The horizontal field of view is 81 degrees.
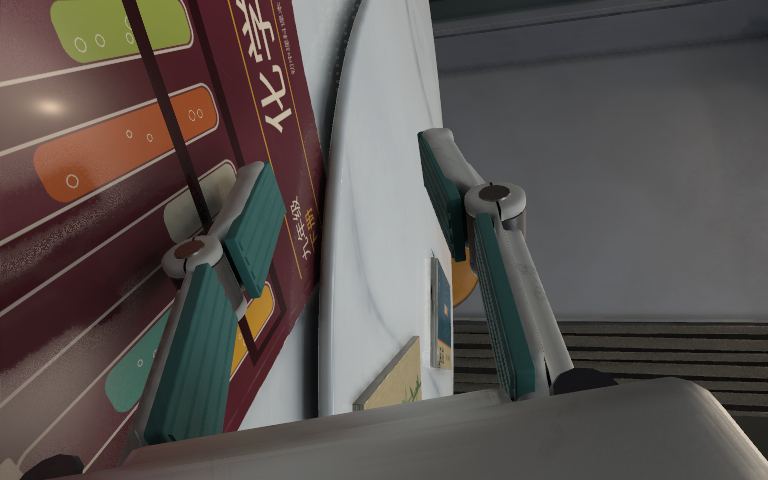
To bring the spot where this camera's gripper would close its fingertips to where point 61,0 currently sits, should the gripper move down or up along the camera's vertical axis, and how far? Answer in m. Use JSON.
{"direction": "up", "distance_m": 0.045}

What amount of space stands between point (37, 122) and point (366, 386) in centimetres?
27.7

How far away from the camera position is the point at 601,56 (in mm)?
2245

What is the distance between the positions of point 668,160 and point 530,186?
0.609m

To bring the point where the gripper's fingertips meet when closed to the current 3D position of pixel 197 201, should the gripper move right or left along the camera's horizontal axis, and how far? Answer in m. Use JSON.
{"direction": "left", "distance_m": 0.058}

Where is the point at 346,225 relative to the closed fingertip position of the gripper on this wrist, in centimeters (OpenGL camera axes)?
(-1.2, -0.8, -13.1)

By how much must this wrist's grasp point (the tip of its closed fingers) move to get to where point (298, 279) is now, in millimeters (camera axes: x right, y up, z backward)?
(-37, -41, -89)

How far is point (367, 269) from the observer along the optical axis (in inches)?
13.86

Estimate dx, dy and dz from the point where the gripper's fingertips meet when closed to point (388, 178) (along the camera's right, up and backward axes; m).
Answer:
(0.018, 0.043, -0.271)

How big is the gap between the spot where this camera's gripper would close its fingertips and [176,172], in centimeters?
6.2

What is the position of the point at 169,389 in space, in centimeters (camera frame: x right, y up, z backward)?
(-4.2, -2.9, -8.7)

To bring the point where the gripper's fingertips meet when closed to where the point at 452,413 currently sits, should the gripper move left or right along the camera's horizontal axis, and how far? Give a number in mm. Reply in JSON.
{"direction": "right", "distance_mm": 21}

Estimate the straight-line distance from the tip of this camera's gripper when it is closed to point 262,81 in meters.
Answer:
0.095

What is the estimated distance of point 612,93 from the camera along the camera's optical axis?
2177 mm

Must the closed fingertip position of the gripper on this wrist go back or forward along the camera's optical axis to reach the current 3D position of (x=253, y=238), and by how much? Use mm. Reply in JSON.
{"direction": "back", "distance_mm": 25}

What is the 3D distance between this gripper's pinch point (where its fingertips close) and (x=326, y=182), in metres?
0.130

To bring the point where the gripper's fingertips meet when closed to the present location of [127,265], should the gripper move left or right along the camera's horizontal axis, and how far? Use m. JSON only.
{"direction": "left", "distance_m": 0.065}

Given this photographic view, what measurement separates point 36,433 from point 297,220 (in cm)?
16.8

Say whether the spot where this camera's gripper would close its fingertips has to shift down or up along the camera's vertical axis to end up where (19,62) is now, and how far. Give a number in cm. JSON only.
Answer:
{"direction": "up", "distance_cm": 2.4}

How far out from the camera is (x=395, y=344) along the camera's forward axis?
449mm
